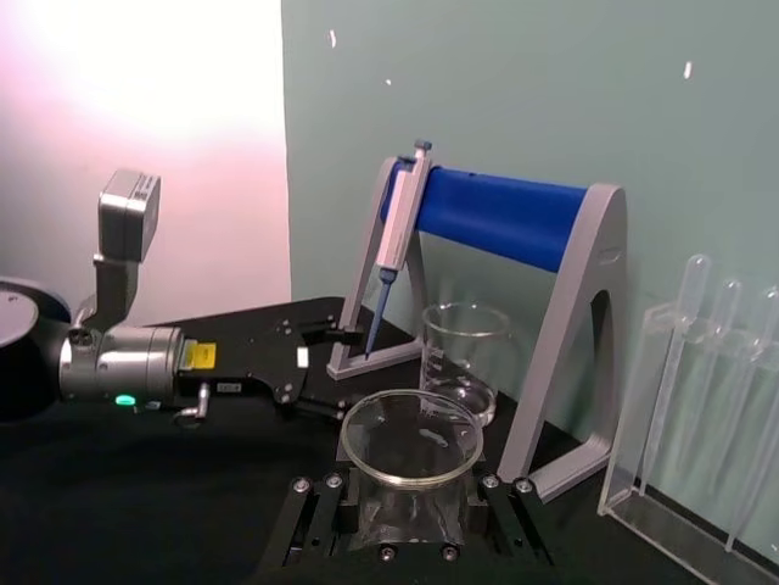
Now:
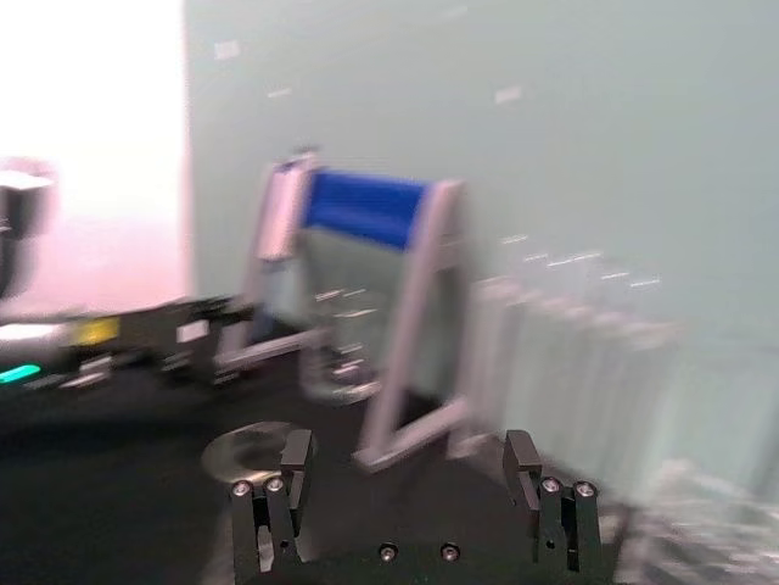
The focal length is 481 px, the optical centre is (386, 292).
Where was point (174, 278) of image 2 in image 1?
[281, 272]
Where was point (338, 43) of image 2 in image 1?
[465, 20]
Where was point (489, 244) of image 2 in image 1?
[654, 258]
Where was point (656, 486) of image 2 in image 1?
out of view
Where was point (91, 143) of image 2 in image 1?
[207, 139]
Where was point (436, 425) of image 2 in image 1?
[571, 471]
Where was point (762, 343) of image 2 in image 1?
out of view
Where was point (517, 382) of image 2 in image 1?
[684, 430]
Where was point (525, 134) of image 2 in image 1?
[717, 121]
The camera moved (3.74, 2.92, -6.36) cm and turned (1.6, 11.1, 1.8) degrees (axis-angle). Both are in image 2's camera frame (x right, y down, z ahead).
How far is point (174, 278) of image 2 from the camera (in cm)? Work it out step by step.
Same point in image 1: (281, 272)
Lens distortion: small
With the camera's turn undone = (281, 272) rotated by (-1.6, -11.1, -1.8) degrees = (177, 290)
Shift in y = 290 - 278 = 12 px
Pixels from centre = 290 - 292 = -2 px
Depth = (focal length · move down - pixels from centre · move ahead) / shift = (481 · 2.92 - (-2) · (-6.36)) / 12 = (1404.52 - 12.72) / 12 = 1391.8 / 12 = 116.0 cm
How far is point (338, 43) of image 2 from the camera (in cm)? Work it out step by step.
Same point in image 1: (465, 20)
Lens distortion: small
With the camera's turn undone = (465, 20) rotated by (-1.6, -11.1, -1.8) degrees = (363, 39)
Shift in x = 363 - 338 = 25 px
Pixels from centre = 363 - 386 = -23 px
Depth = (focal length · move right - pixels from centre · move ahead) / shift = (481 · 3.74 - (-23) · (-6.36)) / 25 = (1798.94 - 146.28) / 25 = 1652.66 / 25 = 66.1 cm
